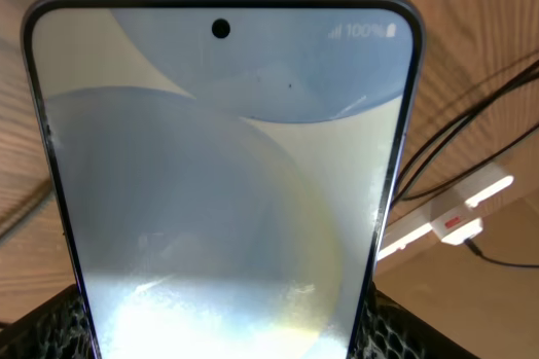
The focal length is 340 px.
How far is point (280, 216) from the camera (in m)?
0.07
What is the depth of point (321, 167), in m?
0.07
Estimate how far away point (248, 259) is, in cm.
8.0
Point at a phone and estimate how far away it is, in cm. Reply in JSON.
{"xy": [223, 106], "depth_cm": 6.5}
